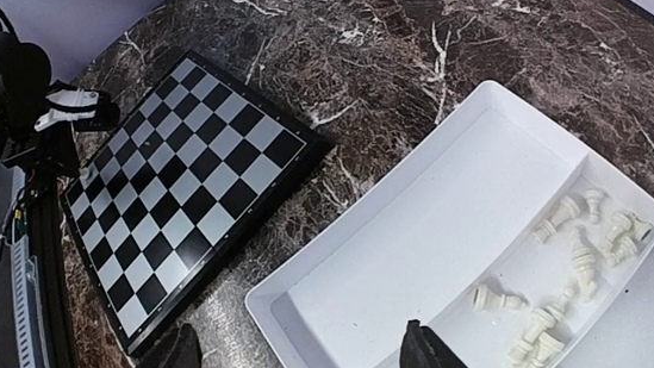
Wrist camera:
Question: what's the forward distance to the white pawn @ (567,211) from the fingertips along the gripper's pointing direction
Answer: 14.3 centimetres

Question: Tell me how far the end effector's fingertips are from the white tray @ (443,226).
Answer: 23.0 centimetres

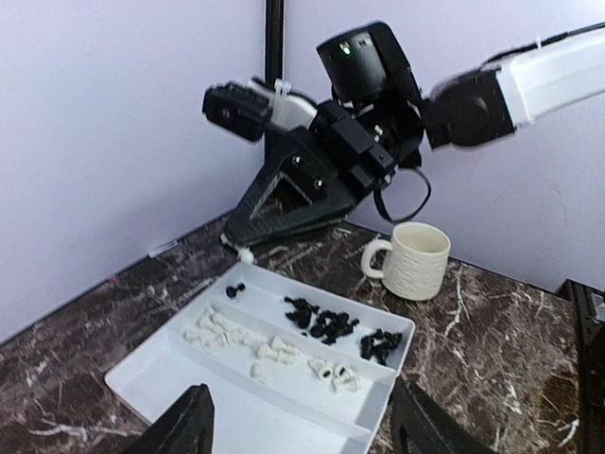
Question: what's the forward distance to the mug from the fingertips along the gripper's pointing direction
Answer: 31.3 centimetres

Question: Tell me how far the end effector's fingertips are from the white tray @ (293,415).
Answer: 25.1 centimetres

